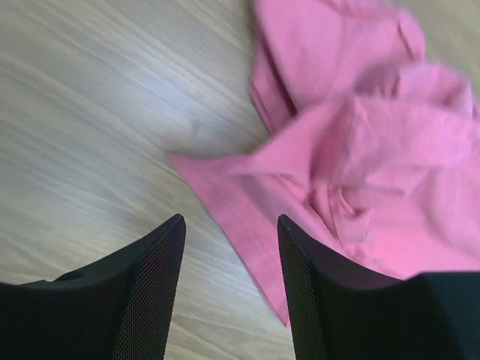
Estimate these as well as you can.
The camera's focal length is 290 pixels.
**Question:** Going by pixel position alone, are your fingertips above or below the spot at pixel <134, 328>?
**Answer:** Above

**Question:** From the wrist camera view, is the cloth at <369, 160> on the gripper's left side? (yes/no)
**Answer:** No

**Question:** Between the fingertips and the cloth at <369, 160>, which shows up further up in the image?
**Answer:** The cloth at <369, 160>

